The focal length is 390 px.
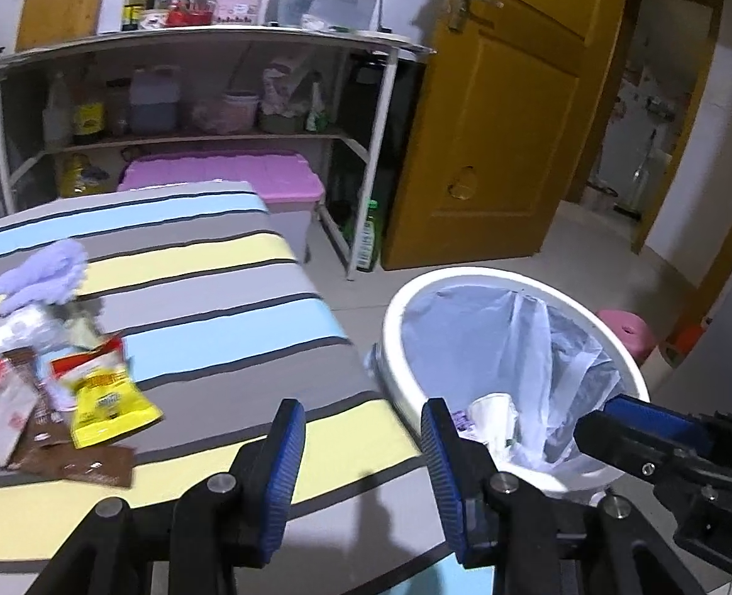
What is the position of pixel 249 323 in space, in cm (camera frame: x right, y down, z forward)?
(-8.3, 1.8, 26.7)

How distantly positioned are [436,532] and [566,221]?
8.079 ft

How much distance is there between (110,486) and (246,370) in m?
0.11

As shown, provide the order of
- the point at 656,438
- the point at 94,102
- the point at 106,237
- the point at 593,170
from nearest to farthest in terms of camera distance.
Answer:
1. the point at 656,438
2. the point at 106,237
3. the point at 94,102
4. the point at 593,170

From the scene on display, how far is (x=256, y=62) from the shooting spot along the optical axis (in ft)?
3.56

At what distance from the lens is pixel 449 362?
0.39 meters

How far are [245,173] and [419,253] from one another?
0.65 metres

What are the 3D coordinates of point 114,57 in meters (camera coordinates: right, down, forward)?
(-0.750, -0.727, 0.807)

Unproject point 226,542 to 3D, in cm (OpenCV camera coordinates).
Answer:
(-2.8, 4.9, 6.2)

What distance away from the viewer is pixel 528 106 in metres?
1.11

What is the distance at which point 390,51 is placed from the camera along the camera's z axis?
809 millimetres

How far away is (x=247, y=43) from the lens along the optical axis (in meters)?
1.04

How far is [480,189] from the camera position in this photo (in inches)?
49.60

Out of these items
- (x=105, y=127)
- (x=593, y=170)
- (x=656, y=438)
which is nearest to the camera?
(x=656, y=438)

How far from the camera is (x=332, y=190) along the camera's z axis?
1.39m

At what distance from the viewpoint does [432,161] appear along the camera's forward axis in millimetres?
1102

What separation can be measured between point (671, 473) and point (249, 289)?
292 millimetres

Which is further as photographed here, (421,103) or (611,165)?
(611,165)

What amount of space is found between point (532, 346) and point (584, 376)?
0.07 m

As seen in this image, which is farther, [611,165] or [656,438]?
[611,165]

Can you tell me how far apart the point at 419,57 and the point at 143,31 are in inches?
30.75

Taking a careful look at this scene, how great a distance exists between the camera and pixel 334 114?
4.058 feet

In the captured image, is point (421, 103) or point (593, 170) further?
point (593, 170)
